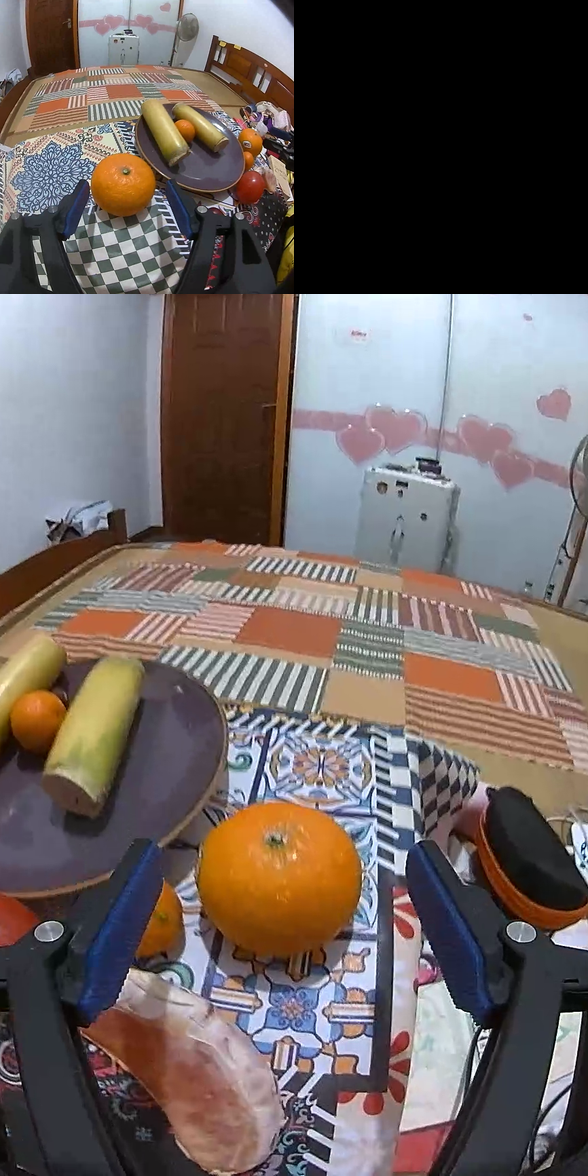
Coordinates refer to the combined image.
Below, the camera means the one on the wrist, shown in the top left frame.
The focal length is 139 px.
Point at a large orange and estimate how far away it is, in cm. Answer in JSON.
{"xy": [123, 184], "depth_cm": 11.7}
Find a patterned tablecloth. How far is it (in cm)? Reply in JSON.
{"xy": [49, 158], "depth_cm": 19.5}
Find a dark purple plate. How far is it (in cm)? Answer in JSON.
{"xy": [207, 172], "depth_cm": 17.5}
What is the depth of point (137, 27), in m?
1.42
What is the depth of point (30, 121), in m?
0.53
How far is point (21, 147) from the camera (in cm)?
20.6
